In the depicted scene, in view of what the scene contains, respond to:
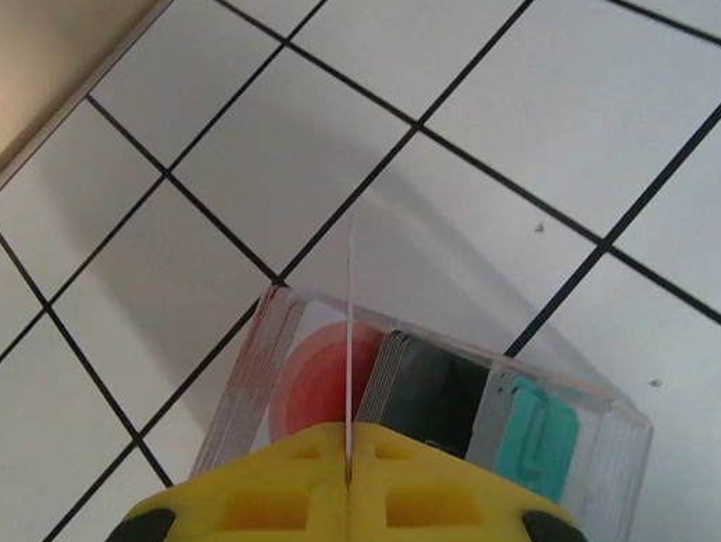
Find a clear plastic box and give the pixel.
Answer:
(446,399)

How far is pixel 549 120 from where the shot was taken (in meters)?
0.24

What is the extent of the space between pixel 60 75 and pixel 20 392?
211 millimetres

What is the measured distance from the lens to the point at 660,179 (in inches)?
8.75

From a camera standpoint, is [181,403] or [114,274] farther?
[114,274]

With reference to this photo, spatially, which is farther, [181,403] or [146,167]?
[146,167]

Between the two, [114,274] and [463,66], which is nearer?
[463,66]

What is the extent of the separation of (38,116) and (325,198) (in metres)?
0.23

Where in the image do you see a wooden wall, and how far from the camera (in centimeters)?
[17, 72], 33.7 centimeters

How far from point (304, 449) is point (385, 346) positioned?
9.1 centimetres

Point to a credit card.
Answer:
(347,321)

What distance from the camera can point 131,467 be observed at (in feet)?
0.83

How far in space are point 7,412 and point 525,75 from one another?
0.31 meters

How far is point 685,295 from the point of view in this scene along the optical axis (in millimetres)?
207

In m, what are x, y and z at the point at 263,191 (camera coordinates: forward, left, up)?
(0.277, 0.050, 0.041)

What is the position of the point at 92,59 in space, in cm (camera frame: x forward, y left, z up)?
(35.9, 18.2, 14.4)

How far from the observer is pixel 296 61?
29.6cm

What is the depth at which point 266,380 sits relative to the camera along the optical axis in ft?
0.53

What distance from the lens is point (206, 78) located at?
31.3 cm

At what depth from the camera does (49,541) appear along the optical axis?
25.3 cm
